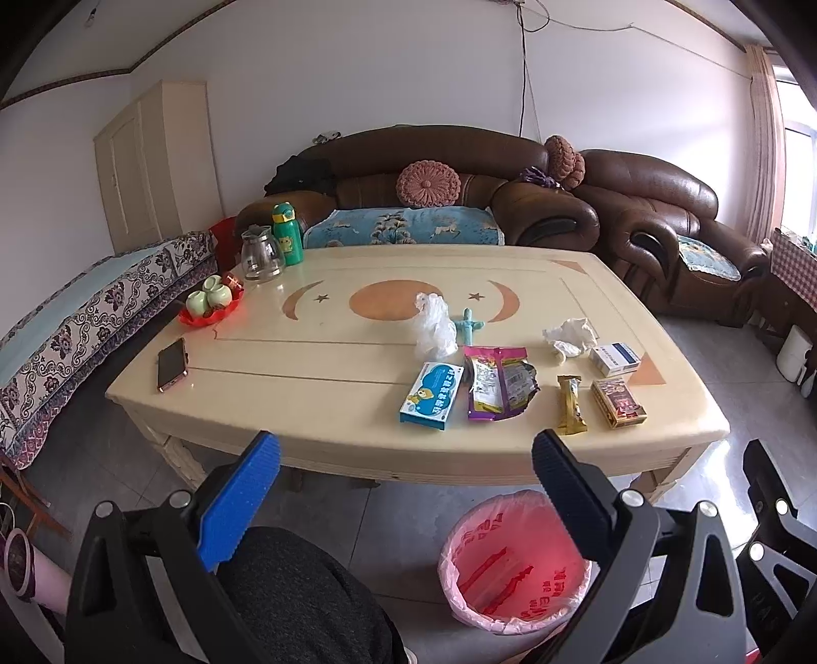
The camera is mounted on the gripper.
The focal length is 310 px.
**Question:** If the robot clears objects from right to left in the image, which does it pick first, the gold wrapper or the phone?
**Answer:** The gold wrapper

**Question:** Is it true that the gold wrapper is closer to the camera than the green bottle at (286, 233)?
**Answer:** Yes

**Question:** If this photo were cropped to just its left half, would most of the red-brown box at (618, 403) survive the crop?
**Answer:** No

**Question:** If you were aiming the camera, would you swing it right or left to put the white box at (616, 357) dead centre?
**Answer:** Right

**Question:** Were both items moved onto the same ray from the camera without changing their distances, which would be the occluder, the green bottle at (286, 233) or the crumpled white tissue?
**Answer:** The crumpled white tissue

